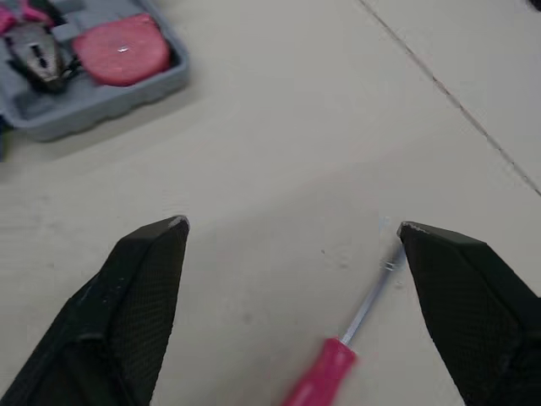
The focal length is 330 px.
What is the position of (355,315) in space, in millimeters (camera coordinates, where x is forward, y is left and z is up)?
(186, -48, -62)

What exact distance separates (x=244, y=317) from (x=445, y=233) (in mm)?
121

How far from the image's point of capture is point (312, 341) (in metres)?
0.18

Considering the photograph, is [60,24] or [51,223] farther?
[60,24]

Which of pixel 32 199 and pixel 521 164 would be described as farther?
pixel 521 164

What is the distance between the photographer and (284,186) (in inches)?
8.44

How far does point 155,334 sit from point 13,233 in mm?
167

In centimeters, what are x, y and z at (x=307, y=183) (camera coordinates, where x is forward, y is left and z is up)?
(21.7, -2.4, 1.5)

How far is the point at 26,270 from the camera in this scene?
0.592 ft

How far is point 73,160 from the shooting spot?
0.21 metres

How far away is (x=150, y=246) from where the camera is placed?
72 mm

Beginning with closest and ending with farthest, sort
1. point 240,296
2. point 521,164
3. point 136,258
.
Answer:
point 136,258 < point 240,296 < point 521,164

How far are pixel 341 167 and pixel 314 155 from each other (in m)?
0.02

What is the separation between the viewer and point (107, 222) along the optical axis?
7.61 inches

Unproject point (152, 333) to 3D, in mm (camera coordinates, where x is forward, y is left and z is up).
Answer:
(71, 25, -27)

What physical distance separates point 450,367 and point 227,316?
0.12 metres

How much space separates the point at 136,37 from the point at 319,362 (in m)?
0.23

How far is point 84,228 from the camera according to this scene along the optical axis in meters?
0.19

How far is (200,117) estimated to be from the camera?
22.7 cm

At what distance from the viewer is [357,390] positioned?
6.67 inches

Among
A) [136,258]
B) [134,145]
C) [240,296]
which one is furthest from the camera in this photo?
[134,145]

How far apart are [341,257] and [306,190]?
48 mm

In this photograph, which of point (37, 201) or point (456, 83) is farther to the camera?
point (456, 83)
